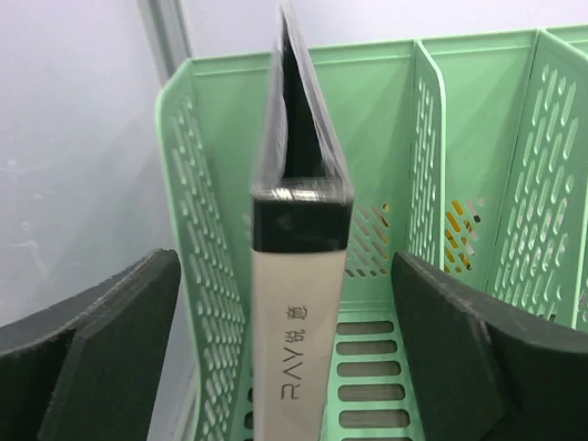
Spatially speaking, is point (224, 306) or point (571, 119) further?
point (224, 306)

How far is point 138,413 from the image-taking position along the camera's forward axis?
11.1cm

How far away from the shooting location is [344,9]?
0.378m

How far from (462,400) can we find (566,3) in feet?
1.305

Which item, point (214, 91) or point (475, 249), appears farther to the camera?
point (475, 249)

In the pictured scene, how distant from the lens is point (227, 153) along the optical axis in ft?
1.096

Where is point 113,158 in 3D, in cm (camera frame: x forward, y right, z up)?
(32.1, -13.4, 4.6)

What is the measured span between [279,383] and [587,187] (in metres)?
0.216

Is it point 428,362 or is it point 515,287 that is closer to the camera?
point 428,362

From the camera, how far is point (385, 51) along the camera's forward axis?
11.00 inches

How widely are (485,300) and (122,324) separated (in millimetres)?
83

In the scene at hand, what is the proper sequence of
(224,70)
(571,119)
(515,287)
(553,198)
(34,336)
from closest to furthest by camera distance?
(34,336) → (571,119) → (553,198) → (224,70) → (515,287)

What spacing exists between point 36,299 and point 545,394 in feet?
0.844

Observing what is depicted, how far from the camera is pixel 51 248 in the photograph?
25.7 centimetres

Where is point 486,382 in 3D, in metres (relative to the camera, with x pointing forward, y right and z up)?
(0.082, 0.036, -0.030)

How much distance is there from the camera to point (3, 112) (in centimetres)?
22.0

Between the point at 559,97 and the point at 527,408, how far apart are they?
241mm

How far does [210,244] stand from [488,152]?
212 millimetres

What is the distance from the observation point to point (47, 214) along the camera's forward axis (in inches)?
9.95

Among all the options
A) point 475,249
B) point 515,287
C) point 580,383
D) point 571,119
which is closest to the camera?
point 580,383

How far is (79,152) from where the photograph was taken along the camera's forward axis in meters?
0.282

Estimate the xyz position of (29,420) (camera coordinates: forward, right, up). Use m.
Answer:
(0.065, -0.039, -0.030)

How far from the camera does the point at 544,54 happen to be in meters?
0.266
